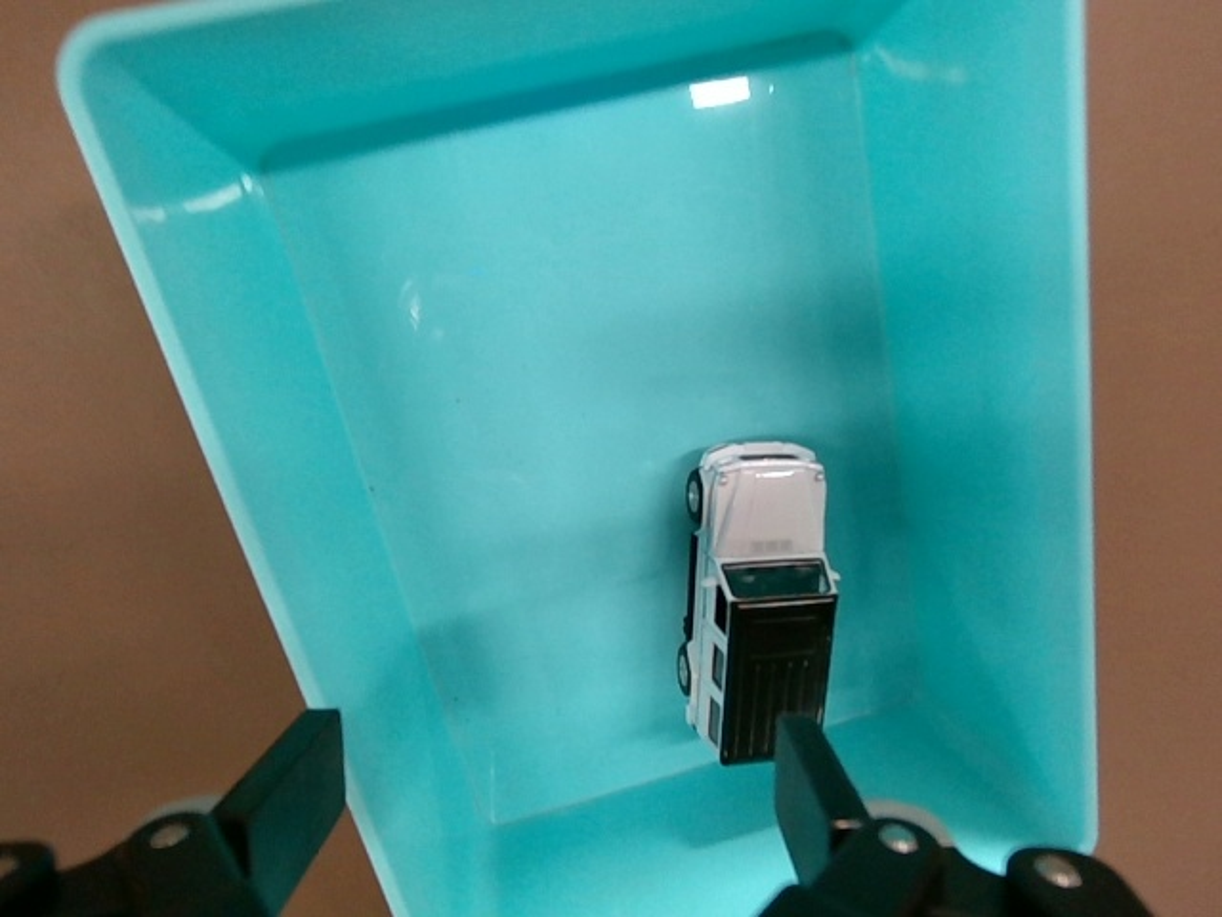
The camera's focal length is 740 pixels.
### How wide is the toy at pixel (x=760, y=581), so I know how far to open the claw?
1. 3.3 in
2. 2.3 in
2. 2.3 in

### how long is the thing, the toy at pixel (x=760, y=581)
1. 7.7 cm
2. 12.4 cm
2. 12.4 cm

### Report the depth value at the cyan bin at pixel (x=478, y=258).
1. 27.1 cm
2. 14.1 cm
1. 27.1 cm

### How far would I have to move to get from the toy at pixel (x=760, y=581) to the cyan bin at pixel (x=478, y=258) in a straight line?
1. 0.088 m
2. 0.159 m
2. 0.159 m

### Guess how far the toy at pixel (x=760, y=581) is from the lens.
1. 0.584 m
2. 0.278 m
2. 0.278 m

